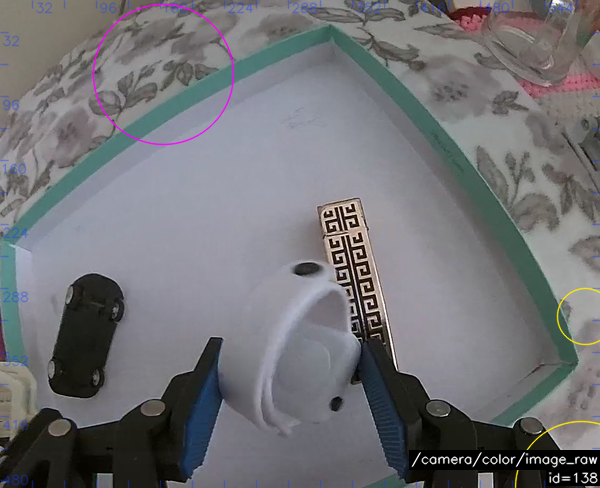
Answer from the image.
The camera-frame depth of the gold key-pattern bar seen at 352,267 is 13.9 centimetres.
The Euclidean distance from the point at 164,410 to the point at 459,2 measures 34.5 centimetres.
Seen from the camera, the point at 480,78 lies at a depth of 18.1 centimetres.
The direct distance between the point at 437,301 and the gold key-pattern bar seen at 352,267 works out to 4.6 centimetres.
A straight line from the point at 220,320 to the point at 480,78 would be 22.6 centimetres long.
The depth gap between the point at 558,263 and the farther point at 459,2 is 7.3 centimetres.
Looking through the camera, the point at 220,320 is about 15.8 centimetres away.
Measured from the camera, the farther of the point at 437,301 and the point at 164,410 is the point at 437,301.
